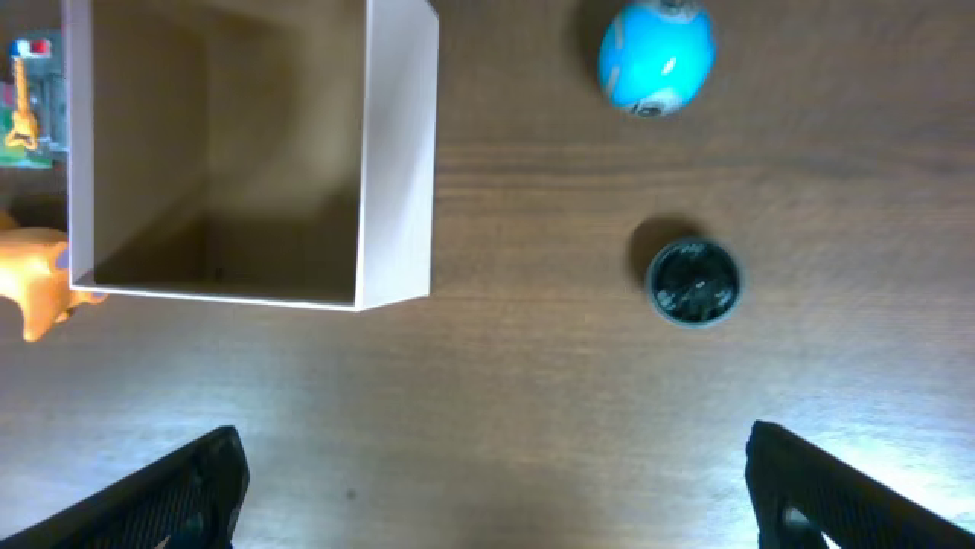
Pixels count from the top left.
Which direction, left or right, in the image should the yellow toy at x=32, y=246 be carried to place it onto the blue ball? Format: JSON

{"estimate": "right"}

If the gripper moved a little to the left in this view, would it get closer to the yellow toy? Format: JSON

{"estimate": "yes"}

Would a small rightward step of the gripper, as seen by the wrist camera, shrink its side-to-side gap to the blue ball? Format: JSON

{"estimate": "yes"}

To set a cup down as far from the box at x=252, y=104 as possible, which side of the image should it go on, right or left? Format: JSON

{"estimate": "right"}

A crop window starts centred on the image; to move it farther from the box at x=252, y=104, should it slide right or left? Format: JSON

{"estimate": "right"}

